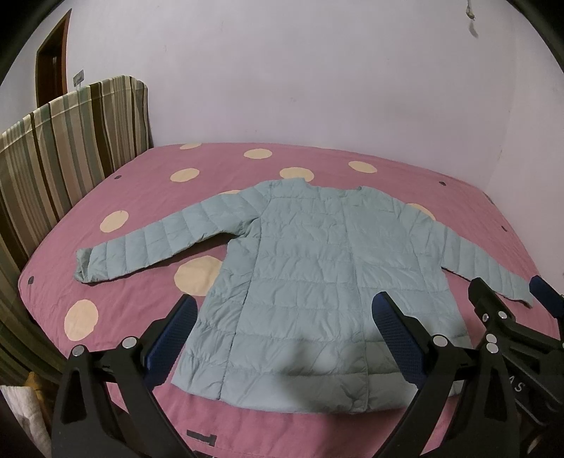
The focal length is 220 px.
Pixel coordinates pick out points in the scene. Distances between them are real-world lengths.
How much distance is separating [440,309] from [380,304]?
31.3 cm

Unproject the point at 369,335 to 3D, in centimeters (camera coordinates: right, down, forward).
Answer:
(12.1, 13.9, 26.5)

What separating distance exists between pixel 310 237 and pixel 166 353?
1.217 ft

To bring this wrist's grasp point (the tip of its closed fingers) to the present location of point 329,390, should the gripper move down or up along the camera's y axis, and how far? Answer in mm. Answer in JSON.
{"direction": "down", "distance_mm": 145}

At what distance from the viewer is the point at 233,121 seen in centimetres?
83.0

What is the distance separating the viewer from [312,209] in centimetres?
49.5

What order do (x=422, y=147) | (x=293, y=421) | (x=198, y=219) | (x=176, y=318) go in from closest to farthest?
(x=176, y=318) → (x=293, y=421) → (x=198, y=219) → (x=422, y=147)

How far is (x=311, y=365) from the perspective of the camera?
0.234 metres

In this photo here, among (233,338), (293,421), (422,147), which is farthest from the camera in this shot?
(422,147)

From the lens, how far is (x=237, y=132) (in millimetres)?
865

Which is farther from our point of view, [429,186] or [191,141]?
[191,141]

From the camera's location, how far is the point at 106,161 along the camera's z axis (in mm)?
662

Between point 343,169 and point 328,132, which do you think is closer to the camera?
point 343,169

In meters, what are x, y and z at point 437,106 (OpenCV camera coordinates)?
(0.630, -0.532, 0.601)

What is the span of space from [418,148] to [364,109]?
293mm

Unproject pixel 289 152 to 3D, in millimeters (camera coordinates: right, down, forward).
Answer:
(22, -323, 786)

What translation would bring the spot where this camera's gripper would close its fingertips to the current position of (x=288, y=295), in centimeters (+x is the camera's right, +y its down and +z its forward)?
(0.8, 5.4, 19.2)

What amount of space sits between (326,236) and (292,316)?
0.188 m

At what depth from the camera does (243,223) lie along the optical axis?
1.423ft

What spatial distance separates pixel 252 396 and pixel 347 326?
16.0cm

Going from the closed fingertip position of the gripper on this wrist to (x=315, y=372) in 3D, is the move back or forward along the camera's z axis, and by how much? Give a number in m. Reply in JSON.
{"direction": "forward", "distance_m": 0.094}

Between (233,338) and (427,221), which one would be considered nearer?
(233,338)

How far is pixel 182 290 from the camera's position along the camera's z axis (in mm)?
330

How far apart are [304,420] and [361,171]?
0.706 meters

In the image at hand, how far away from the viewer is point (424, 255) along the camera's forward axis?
0.392 metres

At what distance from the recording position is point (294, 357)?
24.4 centimetres

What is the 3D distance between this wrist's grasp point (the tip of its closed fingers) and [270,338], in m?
0.171
